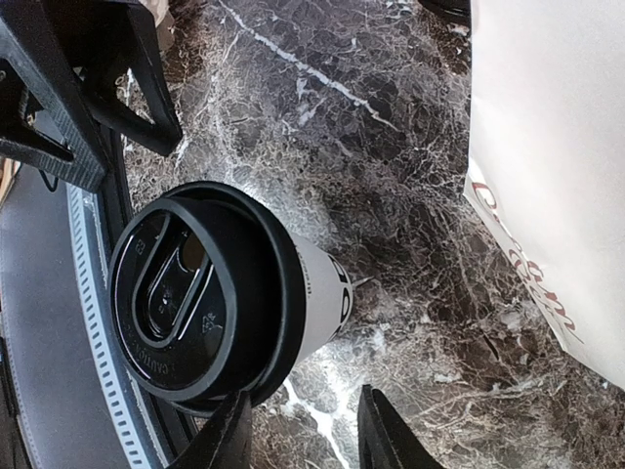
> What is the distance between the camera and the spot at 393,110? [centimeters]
20.9
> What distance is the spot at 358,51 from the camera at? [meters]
0.227
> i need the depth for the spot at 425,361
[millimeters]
177
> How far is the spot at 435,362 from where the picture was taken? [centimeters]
17.4
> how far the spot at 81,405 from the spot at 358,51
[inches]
18.6
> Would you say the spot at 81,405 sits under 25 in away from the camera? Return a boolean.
true
